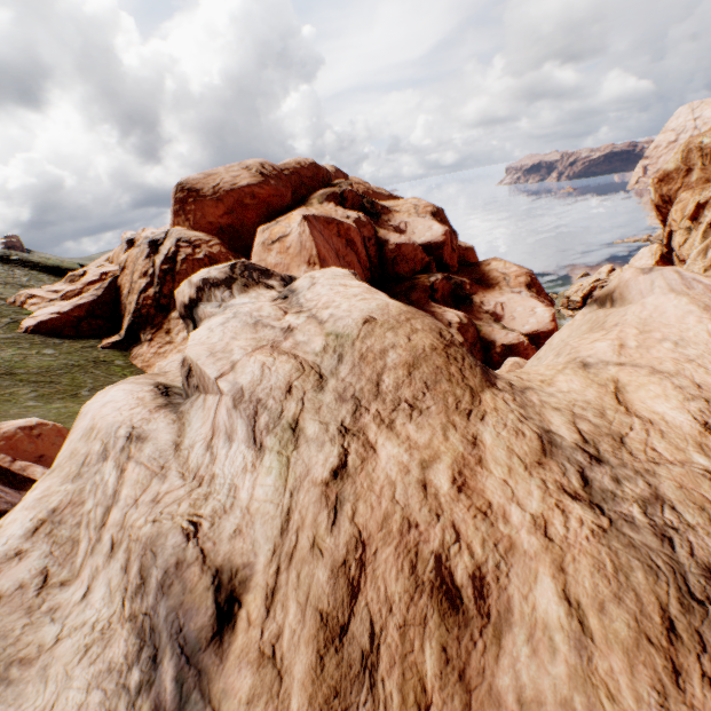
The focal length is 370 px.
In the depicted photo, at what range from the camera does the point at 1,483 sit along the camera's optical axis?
156 inches

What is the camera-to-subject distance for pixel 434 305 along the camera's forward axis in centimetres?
3678

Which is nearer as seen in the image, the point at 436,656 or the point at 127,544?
the point at 436,656

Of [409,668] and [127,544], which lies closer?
[409,668]

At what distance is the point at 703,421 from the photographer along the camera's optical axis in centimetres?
184

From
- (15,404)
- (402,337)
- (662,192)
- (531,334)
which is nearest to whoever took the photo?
(402,337)

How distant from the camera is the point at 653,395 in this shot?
204 cm

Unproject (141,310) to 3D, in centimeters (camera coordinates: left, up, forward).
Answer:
(1985, 417, 3410)

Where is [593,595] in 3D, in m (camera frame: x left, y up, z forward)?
(-0.77, -0.78, 1.18)

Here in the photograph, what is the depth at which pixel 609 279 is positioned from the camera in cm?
6332

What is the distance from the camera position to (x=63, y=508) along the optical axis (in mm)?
1871

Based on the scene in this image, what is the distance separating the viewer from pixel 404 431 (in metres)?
1.62

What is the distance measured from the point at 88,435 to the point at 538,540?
7.98ft

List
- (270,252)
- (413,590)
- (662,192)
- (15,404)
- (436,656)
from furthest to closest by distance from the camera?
(662,192)
(270,252)
(15,404)
(413,590)
(436,656)

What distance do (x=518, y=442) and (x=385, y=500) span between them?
2.18ft

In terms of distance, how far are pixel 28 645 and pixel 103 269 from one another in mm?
49101

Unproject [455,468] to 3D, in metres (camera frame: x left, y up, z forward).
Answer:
(-0.41, -0.46, 1.49)

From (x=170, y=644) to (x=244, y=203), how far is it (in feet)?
136

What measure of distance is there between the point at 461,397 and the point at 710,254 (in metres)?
34.3

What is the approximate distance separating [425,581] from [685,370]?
209cm

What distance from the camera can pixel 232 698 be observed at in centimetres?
113

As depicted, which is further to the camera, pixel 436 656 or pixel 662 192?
pixel 662 192
